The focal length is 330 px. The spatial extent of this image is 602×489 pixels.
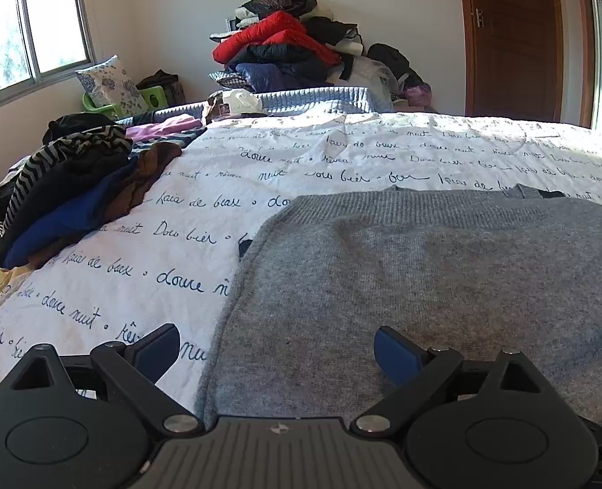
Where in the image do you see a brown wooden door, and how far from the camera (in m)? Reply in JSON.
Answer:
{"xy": [515, 36], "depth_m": 1.680}

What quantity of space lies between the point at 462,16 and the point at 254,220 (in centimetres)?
249.5

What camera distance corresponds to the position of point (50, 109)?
153.0 centimetres

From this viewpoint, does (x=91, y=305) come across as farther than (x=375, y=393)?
Yes

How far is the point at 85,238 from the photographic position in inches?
13.99

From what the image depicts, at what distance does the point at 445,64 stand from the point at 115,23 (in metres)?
2.633

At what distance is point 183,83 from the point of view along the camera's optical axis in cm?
241.6

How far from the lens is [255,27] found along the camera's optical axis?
1532 mm

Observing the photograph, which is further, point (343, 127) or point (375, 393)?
point (343, 127)

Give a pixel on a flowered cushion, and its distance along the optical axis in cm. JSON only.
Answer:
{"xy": [111, 85], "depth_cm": 175.0}

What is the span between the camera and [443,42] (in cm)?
190.2

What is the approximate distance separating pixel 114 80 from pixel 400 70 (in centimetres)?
193.7

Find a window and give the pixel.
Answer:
[19, 32]

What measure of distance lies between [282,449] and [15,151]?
2.205m

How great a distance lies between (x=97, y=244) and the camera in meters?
0.335

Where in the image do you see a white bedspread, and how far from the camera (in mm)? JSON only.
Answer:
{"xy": [115, 273], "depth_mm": 289}

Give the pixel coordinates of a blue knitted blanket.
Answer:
(317, 100)

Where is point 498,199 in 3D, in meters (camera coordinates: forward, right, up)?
(0.305, 0.215, 0.049)

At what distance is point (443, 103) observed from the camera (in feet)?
7.104

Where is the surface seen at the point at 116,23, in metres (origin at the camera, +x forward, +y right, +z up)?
(1.932, -1.480, 1.859)

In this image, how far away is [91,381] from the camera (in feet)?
0.248
